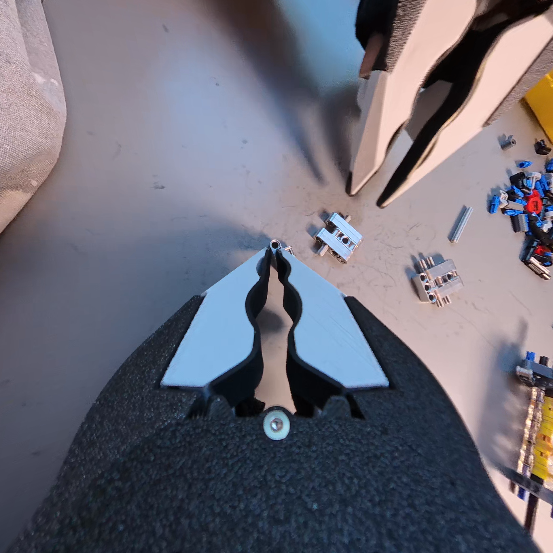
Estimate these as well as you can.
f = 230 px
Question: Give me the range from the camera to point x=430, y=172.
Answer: 20.4 cm

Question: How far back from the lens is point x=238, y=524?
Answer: 3.9 cm

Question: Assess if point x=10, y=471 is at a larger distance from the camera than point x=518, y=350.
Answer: No

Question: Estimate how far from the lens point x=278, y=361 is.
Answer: 15.1 cm

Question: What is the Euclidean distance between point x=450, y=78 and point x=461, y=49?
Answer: 1.2 cm

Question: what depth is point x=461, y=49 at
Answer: 12.5 cm

